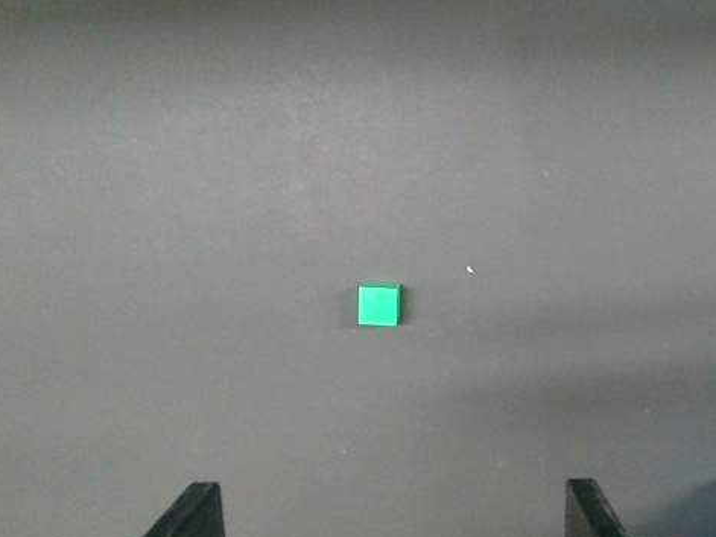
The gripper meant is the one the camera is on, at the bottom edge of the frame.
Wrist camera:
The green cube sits 39 centimetres from the gripper's fingertips.
